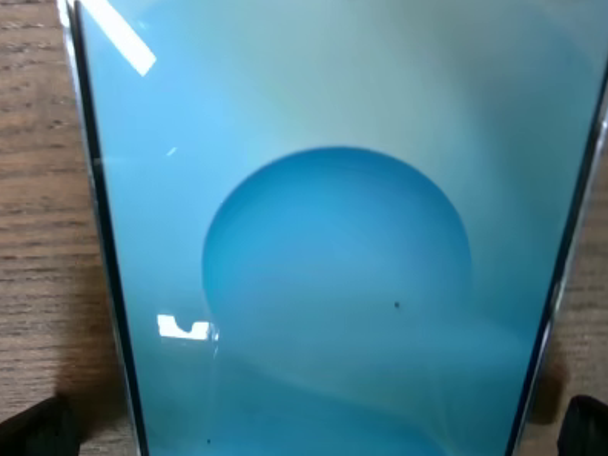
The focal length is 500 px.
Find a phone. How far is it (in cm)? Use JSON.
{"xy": [346, 117], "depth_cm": 7.0}
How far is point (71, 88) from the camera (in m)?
0.071
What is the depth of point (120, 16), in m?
0.065
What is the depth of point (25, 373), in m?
0.092
